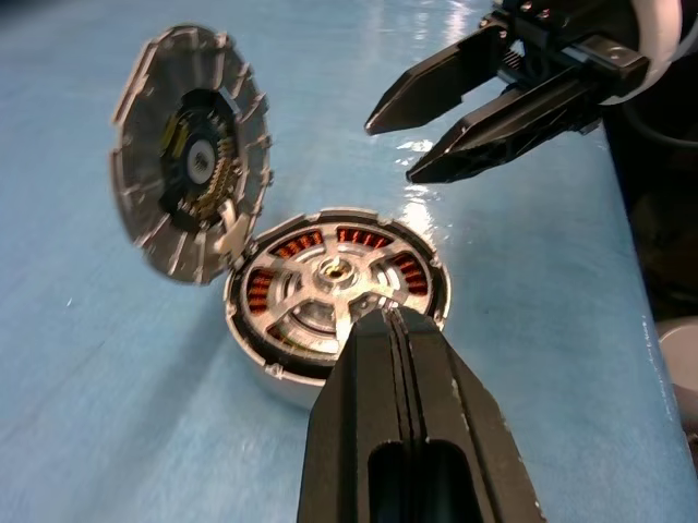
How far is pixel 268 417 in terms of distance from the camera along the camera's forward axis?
0.581 feet

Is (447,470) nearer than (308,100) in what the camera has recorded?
Yes

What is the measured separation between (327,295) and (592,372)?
0.409 ft

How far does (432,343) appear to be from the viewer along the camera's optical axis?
0.080 meters

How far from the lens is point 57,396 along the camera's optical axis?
0.181m

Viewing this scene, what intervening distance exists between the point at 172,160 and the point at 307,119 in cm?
19.8

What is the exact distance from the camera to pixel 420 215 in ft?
0.843

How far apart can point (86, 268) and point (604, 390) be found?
0.260 metres

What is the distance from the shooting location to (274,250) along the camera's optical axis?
19.1cm

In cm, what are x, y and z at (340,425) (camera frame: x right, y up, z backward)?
(-0.1, -2.5, -6.6)

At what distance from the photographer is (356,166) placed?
28.8cm

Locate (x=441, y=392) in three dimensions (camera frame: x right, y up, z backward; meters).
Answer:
(0.015, -0.021, -0.069)

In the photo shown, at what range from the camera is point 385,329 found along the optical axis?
0.277 ft

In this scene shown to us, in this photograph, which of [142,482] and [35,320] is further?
[35,320]

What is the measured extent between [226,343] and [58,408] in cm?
7.2

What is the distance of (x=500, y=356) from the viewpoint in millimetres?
196

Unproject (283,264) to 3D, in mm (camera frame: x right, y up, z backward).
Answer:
(-28, 0, -187)

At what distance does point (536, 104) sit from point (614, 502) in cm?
14.9

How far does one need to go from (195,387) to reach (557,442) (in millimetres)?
152

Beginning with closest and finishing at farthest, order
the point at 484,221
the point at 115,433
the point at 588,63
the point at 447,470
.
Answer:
the point at 447,470 < the point at 588,63 < the point at 115,433 < the point at 484,221

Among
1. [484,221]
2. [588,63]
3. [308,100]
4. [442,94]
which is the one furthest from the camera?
[308,100]

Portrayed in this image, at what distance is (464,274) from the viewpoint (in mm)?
227
